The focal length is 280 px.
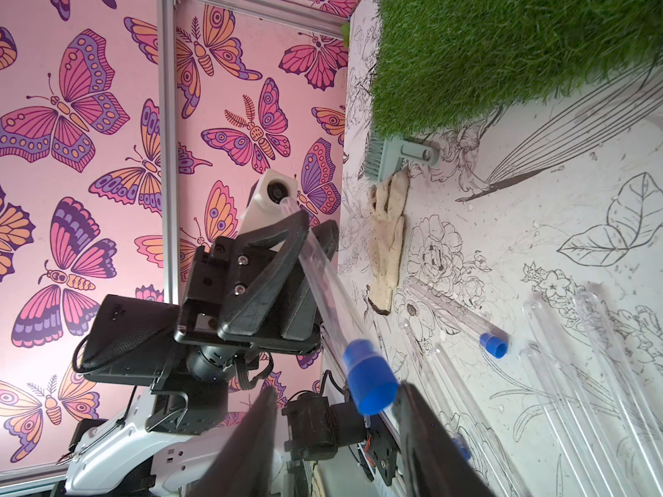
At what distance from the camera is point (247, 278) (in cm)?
18.4

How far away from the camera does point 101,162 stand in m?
0.614

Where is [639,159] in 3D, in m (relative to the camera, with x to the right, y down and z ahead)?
(0.186, -0.050, 0.162)

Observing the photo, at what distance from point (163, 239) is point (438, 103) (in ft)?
2.046

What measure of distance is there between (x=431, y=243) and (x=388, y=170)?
0.150 m

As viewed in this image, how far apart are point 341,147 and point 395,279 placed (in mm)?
450

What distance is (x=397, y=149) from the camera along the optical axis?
1.361ft

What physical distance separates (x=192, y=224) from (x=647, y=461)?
2.480ft

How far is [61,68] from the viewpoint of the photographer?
0.568 m

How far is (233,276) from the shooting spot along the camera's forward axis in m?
0.187

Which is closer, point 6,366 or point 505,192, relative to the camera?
point 505,192

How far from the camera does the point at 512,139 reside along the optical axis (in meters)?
0.243

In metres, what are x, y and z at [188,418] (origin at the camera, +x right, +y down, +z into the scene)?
(-0.130, 0.144, 0.260)

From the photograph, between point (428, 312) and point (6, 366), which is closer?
point (428, 312)

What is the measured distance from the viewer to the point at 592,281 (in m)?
0.186

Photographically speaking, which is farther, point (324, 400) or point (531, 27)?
point (324, 400)

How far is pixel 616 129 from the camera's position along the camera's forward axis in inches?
6.80

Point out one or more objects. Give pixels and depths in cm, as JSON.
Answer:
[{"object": "held tube", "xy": [325, 293], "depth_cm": 13.0}]
